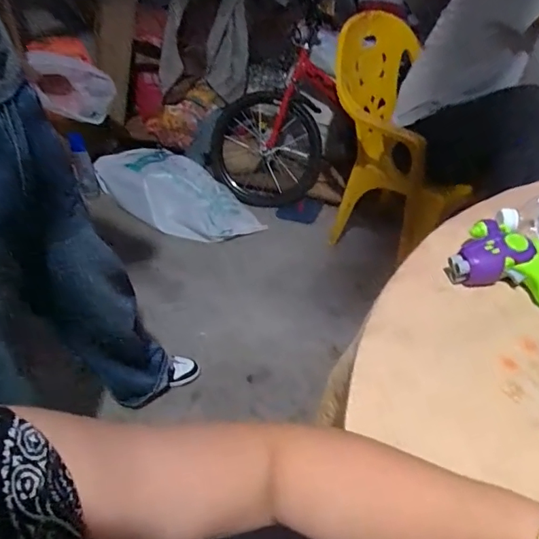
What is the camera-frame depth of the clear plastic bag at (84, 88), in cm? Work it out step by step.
Edge pixels: (27, 63), (116, 93)
Real size across the line of sight ~ 29.9 cm
Apparent size = sqrt((116 - 27)**2 + (93 - 63)**2) = 94 px
Focal length ~ 480 px
Distance from the camera = focal length * real size / apparent size = 480 * 29.9 / 94 = 152.7 cm
